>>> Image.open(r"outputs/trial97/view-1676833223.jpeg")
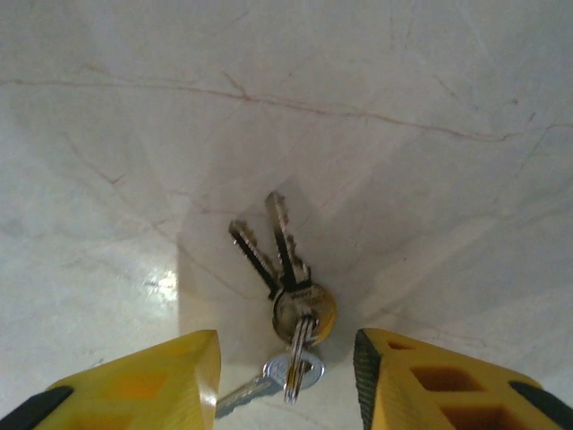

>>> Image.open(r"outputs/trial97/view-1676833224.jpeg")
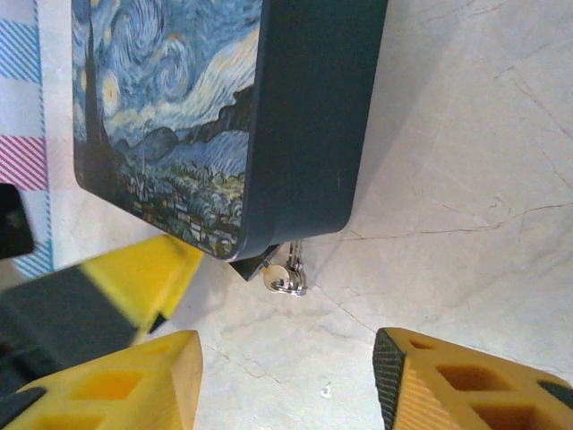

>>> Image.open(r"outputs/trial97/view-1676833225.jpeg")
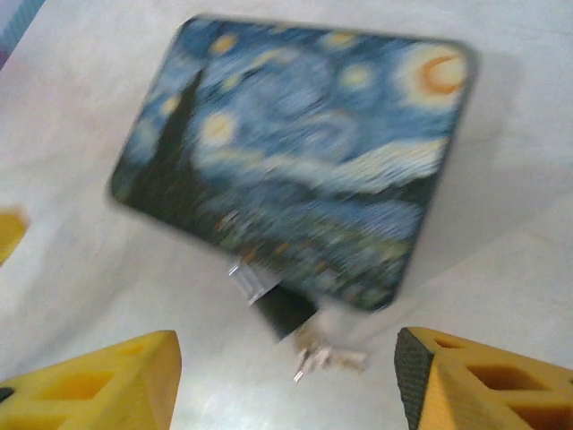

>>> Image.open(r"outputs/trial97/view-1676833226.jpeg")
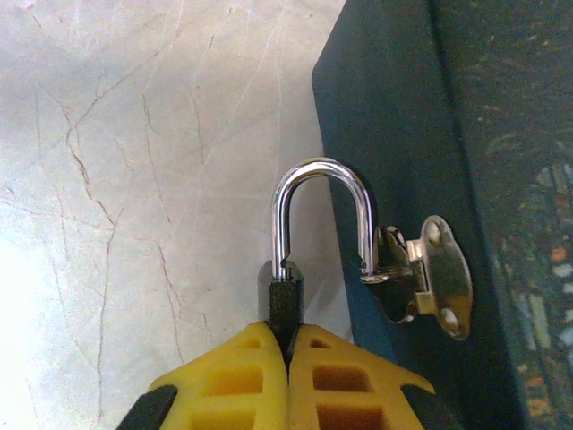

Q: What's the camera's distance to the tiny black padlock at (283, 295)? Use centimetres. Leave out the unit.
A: 8.9
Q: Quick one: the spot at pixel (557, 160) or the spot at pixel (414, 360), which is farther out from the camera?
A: spot at pixel (414, 360)
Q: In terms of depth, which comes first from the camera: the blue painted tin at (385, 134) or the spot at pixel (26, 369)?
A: blue painted tin at (385, 134)
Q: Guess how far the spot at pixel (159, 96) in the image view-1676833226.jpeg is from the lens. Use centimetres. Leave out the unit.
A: 12.5
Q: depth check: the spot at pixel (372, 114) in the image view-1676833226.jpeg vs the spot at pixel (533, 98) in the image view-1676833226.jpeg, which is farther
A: spot at pixel (372, 114) in the image view-1676833226.jpeg
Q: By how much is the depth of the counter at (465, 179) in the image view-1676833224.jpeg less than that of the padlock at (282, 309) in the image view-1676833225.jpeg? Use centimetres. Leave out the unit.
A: 7.8
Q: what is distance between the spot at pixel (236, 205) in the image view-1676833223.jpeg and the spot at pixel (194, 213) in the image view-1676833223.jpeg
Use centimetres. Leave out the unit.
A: 1.1
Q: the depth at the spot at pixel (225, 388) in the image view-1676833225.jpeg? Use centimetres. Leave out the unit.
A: 23.1
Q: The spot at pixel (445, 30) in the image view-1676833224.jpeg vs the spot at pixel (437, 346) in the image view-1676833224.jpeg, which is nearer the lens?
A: spot at pixel (437, 346) in the image view-1676833224.jpeg
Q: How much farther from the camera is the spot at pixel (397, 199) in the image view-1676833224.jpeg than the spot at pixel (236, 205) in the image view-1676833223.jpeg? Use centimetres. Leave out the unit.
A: 7.4
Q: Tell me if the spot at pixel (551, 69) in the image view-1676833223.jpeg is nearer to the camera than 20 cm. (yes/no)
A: yes
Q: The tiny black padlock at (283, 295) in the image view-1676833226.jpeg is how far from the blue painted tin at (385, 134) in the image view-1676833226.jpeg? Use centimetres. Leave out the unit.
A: 4.6
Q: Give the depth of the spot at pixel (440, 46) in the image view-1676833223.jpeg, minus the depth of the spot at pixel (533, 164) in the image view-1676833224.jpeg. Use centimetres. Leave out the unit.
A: -5.0
